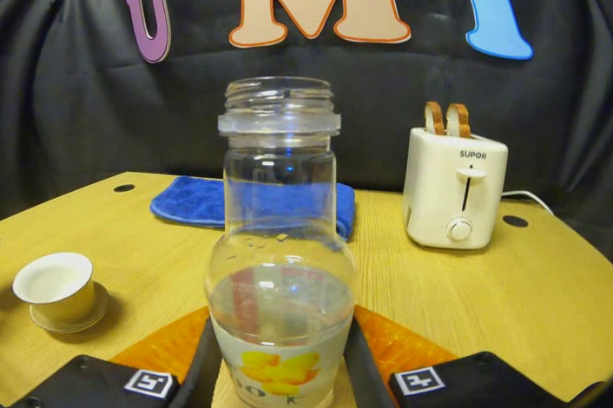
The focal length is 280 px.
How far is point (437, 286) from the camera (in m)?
0.250
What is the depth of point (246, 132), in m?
0.087
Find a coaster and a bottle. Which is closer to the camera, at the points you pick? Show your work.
Coaster: pixel (101, 311), depth ≈ 19.2 cm
Bottle: pixel (279, 282), depth ≈ 9.1 cm
Depths: 9.1 < 19.2
Closer to the camera: bottle
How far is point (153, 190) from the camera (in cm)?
57.7
